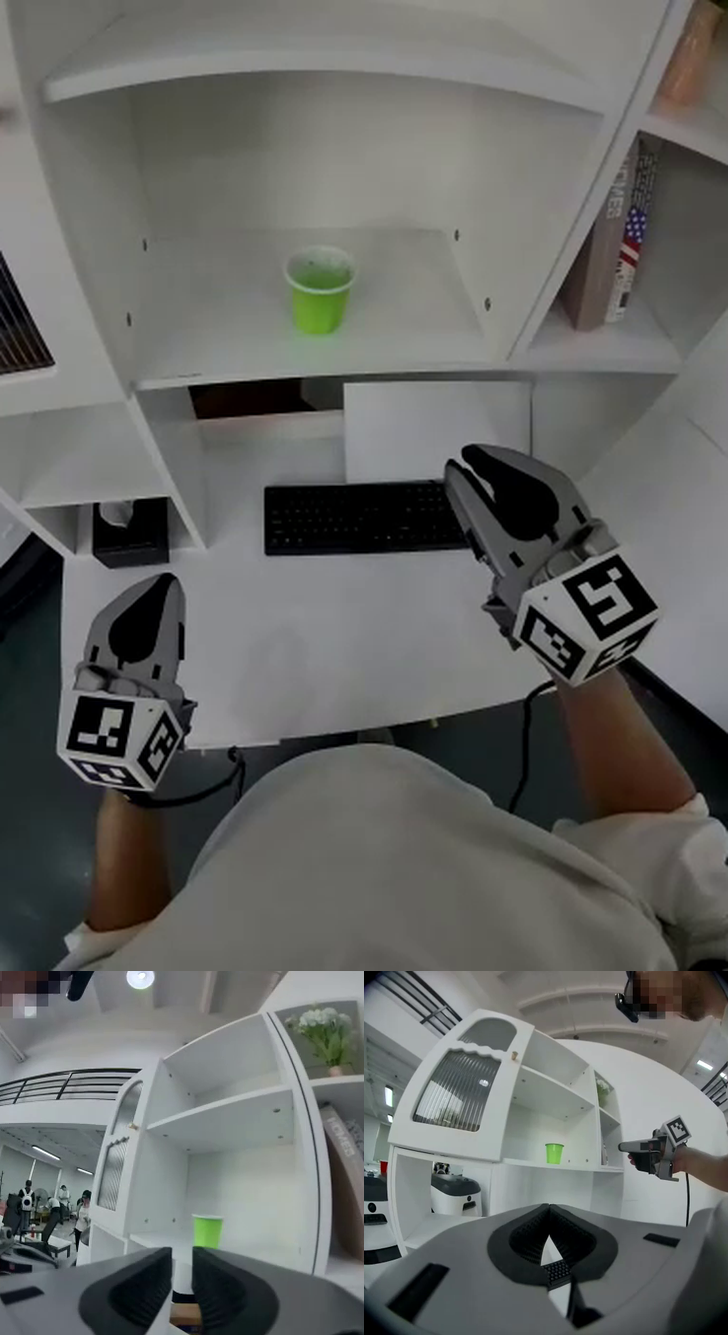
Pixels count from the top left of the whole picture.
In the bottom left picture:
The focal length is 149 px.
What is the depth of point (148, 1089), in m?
0.47
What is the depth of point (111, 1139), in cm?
55.6
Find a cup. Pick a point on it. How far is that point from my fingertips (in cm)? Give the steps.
Where the fingertips would meet: at (174, 1240), depth ≈ 10.7 cm
Cup: at (208, 1230), depth ≈ 29.5 cm
Ahead = object depth − fingertip depth = 29.5 − 10.7 = 18.8 cm
Right of the fingertips ≈ 5.9 cm
Down from the fingertips ≈ 7.3 cm
Straight-line distance = √(ahead² + right² + down²) = √(18.8² + 5.9² + 7.3²) = 21.0 cm
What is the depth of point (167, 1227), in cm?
49.5
